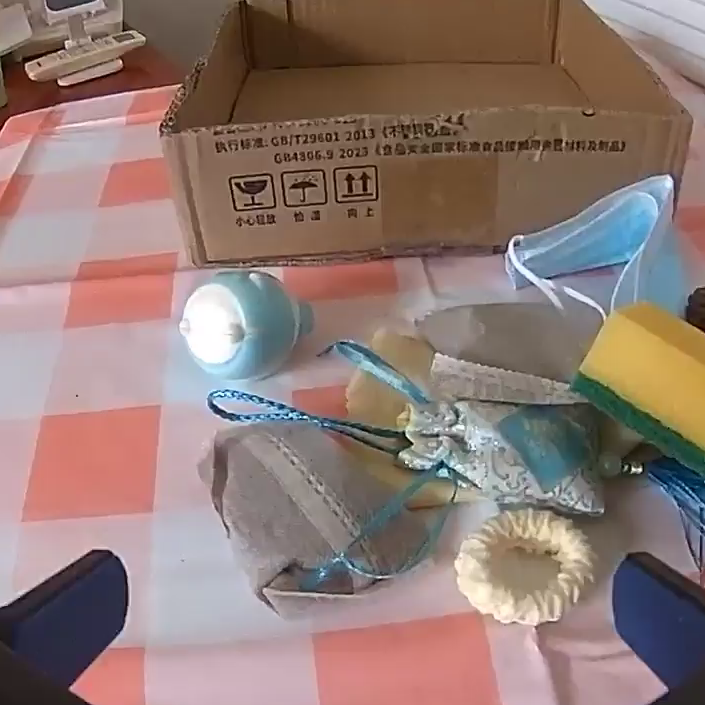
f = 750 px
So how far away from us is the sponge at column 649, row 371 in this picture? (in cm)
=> 22.9
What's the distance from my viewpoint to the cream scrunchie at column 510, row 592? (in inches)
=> 8.8
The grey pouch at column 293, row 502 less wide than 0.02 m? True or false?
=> false
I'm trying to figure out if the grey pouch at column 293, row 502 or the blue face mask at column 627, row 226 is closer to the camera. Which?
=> grey pouch
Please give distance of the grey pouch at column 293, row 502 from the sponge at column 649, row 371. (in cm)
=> 12.3
